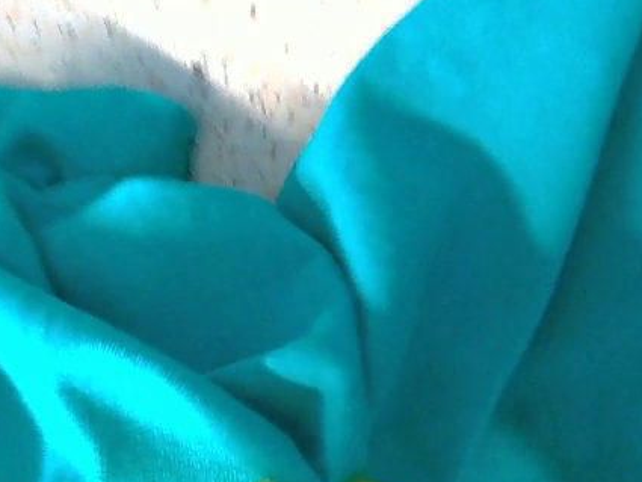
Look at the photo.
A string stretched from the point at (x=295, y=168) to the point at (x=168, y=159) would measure 2 in.
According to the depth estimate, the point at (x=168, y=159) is 6 in from the camera.
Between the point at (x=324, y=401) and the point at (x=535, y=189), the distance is 2 in.
